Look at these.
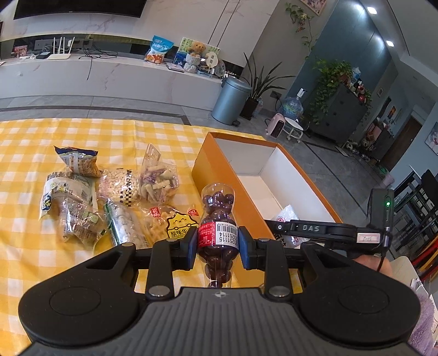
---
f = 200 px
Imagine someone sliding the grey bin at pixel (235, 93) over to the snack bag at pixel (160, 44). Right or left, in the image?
left

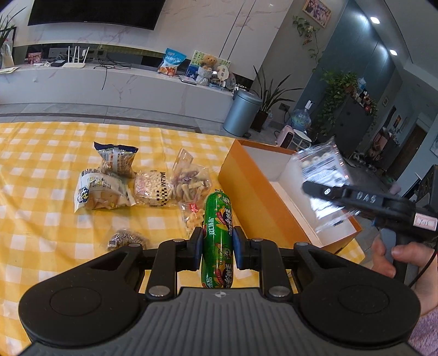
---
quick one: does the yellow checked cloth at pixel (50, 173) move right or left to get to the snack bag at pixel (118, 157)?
right

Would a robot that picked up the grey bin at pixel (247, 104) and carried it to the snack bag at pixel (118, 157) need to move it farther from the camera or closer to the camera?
closer

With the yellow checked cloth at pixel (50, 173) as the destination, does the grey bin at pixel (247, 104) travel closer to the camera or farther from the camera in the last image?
closer

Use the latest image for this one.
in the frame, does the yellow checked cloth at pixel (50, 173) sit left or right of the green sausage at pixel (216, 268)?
left

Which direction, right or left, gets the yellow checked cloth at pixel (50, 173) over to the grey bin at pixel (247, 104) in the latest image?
right

